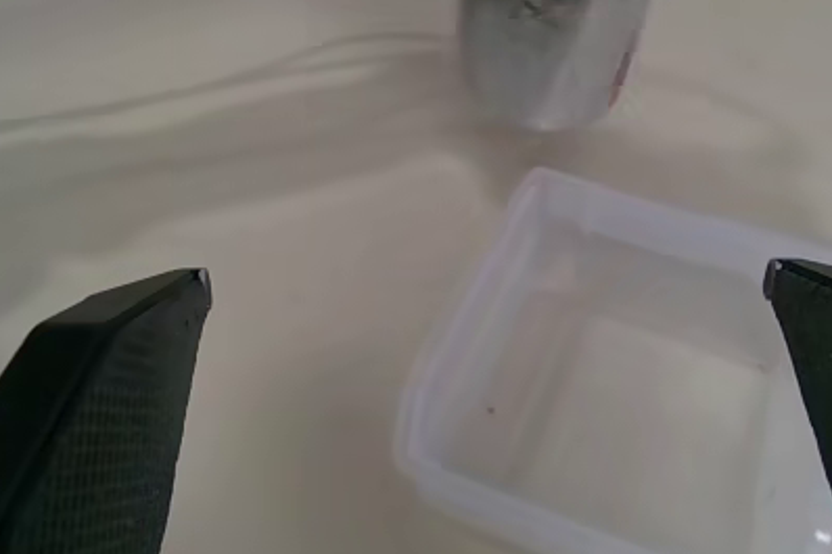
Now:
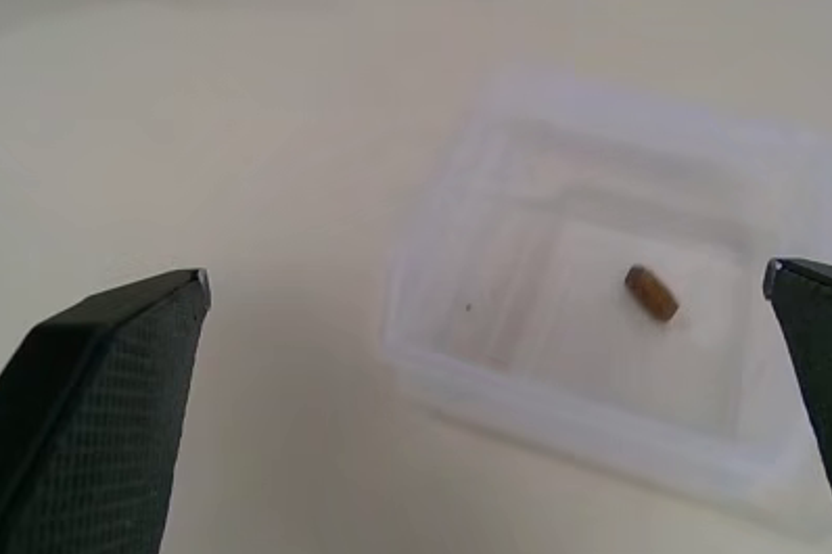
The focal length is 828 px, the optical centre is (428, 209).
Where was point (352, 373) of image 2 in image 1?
[373, 483]
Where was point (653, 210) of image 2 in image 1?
[677, 314]
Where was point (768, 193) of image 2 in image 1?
hidden
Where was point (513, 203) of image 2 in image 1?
[538, 303]
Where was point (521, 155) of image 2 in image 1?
[549, 250]
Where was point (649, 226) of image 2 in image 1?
[672, 332]
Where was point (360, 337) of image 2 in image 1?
[383, 445]
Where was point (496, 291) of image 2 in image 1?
[517, 399]
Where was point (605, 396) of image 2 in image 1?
[618, 517]
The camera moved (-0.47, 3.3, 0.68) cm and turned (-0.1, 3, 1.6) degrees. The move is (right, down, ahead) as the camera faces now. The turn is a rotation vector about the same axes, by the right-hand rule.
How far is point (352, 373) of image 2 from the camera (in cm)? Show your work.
In image 1: (373, 483)
Lens distortion: small
Corrected for the turn = (373, 483) rotated by (0.1, -3, -1.6) degrees = (337, 485)
Disparity in y = 485 − 373 = 112 px
Pixels from centre = 485 − 209 = 276 px
Depth = (focal length × move down − pixels from centre × move ahead) ÷ disparity = (828 × 3.3 − 276 × 0.68) ÷ 112 = (2732.4 − 187.68) ÷ 112 = 2544.72 ÷ 112 = 22.7 cm
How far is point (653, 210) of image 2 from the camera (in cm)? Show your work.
In image 1: (677, 314)
Lens distortion: small
Corrected for the turn = (677, 314) rotated by (0.1, -3, -1.6) degrees = (633, 305)
Disparity in y = 305 − 210 = 95 px
Pixels from centre = 305 − 209 = 96 px
Depth = (focal length × move down − pixels from centre × move ahead) ÷ disparity = (828 × 3.3 − 96 × 0.68) ÷ 95 = (2732.4 − 65.28) ÷ 95 = 2667.12 ÷ 95 = 28.1 cm
